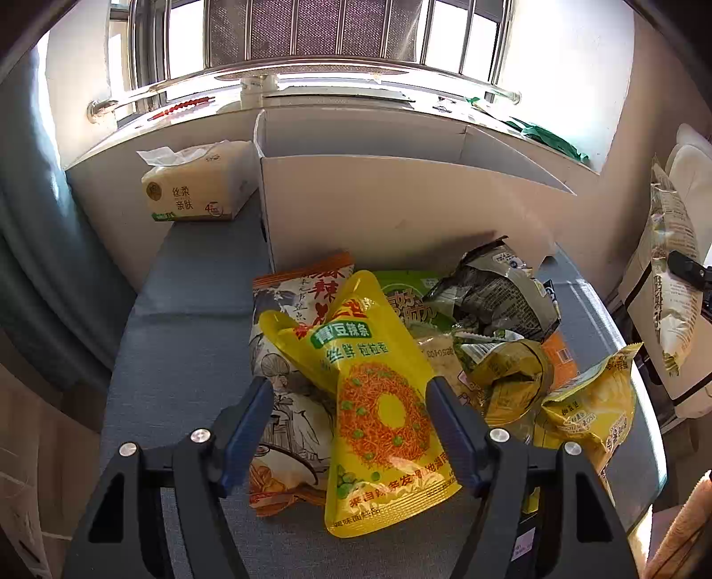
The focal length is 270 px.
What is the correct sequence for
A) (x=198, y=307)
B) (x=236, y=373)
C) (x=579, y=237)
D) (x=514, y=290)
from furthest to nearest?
(x=579, y=237)
(x=198, y=307)
(x=236, y=373)
(x=514, y=290)

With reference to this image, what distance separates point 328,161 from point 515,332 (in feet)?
0.49

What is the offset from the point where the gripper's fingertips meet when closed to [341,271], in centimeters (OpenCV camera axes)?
(-0.6, -6.0, 5.9)

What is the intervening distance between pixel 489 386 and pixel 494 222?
0.15 metres

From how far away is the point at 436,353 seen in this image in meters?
0.15

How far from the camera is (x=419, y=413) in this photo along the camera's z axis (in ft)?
0.36

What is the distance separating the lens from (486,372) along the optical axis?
0.11 m

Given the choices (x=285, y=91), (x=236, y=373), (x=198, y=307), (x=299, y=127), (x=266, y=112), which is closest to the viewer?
(x=236, y=373)

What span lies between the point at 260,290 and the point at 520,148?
1.682 ft

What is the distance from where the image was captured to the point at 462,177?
0.17 m

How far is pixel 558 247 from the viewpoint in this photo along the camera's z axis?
1.094 feet

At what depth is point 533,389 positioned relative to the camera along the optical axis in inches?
3.97

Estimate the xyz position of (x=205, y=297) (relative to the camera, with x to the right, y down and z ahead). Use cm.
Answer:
(-12.8, -0.9, 21.8)

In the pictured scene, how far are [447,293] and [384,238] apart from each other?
0.06m

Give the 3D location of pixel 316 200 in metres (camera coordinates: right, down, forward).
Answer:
(-0.022, -0.069, 0.168)

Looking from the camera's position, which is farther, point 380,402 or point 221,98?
point 221,98

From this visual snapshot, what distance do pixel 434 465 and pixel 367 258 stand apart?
0.527 feet

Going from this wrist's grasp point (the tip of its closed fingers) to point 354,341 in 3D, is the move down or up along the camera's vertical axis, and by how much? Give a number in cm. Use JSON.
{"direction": "up", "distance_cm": 2.0}

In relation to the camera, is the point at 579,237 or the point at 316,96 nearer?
the point at 316,96

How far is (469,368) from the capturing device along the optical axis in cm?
11.6

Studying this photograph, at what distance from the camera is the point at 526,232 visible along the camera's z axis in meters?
0.21

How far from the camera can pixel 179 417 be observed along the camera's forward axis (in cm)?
15.0

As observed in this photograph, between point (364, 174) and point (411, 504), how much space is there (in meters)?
0.18

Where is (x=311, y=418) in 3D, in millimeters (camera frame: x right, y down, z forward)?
(-19, 53, 122)

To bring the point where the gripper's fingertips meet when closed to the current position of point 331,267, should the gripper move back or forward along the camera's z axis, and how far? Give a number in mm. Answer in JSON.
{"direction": "forward", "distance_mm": 64}

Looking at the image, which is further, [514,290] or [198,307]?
[198,307]

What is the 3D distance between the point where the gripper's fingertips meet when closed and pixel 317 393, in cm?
1.9
